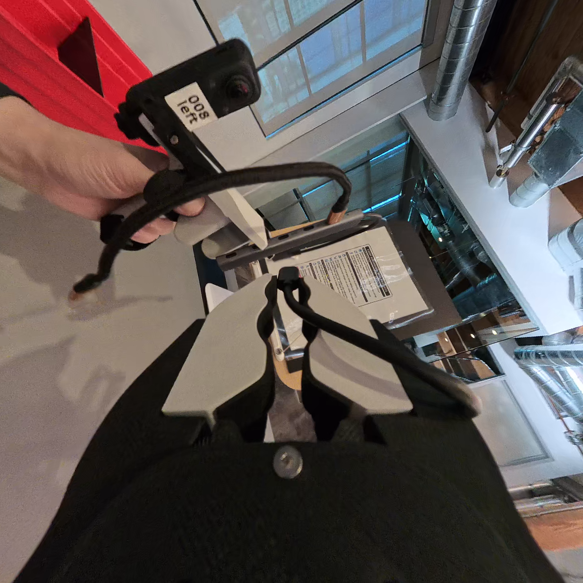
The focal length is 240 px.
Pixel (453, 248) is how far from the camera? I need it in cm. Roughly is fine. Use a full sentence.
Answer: Along the camera's viewing axis, pixel (453, 248) is 400 centimeters out.
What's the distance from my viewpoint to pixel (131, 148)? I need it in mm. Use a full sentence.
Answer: The camera sees pixel (131, 148) at a depth of 186 millimeters.
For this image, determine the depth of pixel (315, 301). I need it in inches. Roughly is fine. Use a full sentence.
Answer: Relative to the camera, pixel (315, 301) sits at a depth of 4 inches.
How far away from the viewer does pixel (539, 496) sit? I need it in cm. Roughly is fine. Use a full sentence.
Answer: The estimated depth of pixel (539, 496) from the camera is 318 centimeters.
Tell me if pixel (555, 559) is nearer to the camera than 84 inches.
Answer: no
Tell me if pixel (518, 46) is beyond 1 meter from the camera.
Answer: yes
